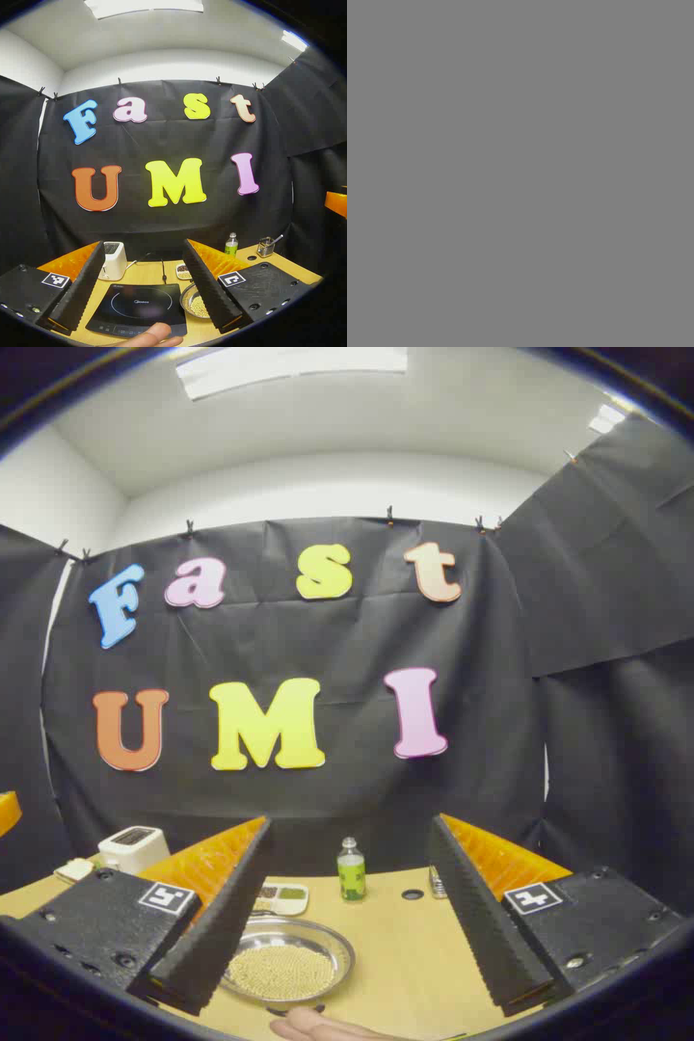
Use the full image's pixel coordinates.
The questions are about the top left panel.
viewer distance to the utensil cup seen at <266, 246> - 23.3 inches.
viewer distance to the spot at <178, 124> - 35.6 inches.
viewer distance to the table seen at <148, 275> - 22.0 inches.
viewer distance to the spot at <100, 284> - 16.7 inches.
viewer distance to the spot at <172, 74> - 50.7 inches.
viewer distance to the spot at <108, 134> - 32.5 inches.
